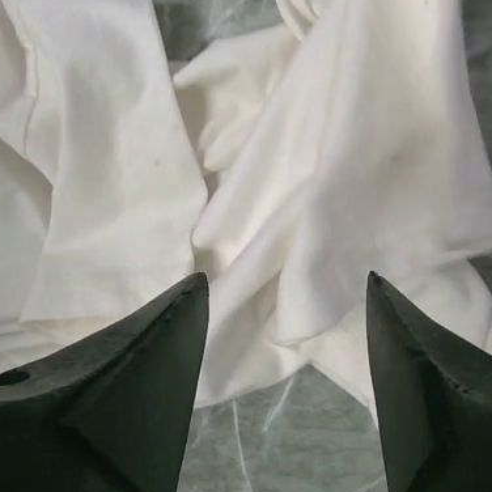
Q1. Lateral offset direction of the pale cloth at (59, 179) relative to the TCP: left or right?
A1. left

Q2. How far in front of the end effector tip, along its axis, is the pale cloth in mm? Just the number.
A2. 102

